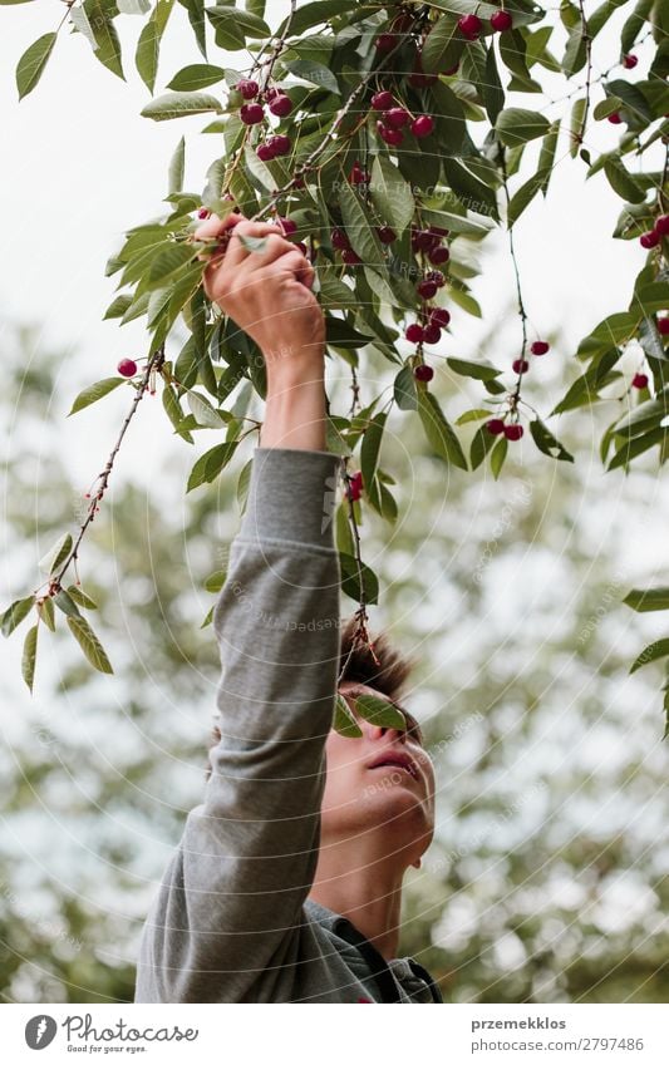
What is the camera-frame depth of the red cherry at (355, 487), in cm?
239.1
